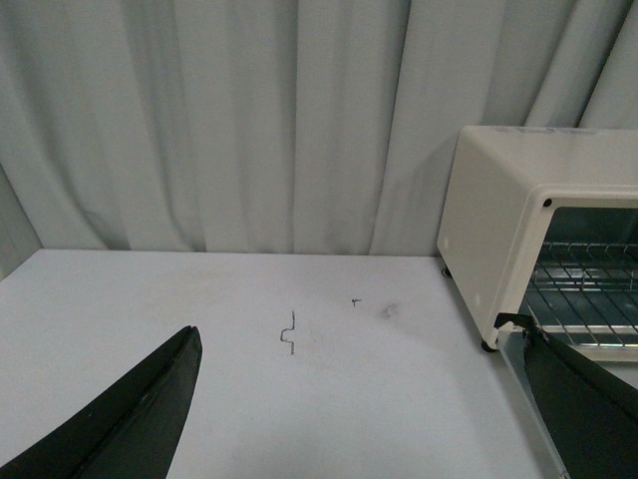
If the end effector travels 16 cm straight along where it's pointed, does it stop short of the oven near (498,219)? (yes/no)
yes

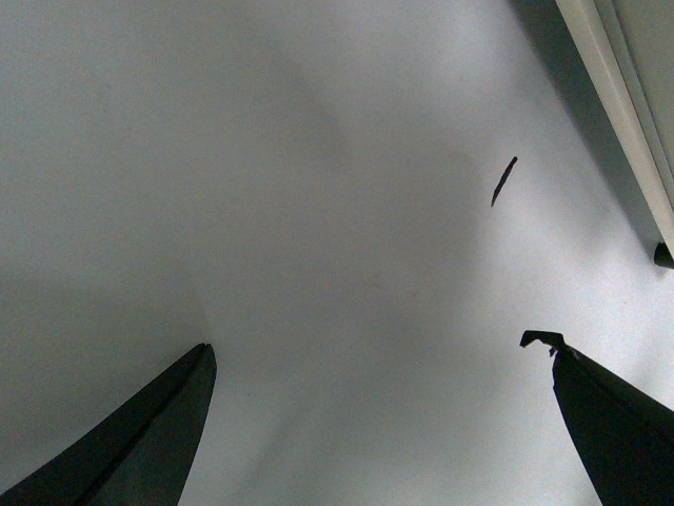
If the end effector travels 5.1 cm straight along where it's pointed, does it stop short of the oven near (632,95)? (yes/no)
yes

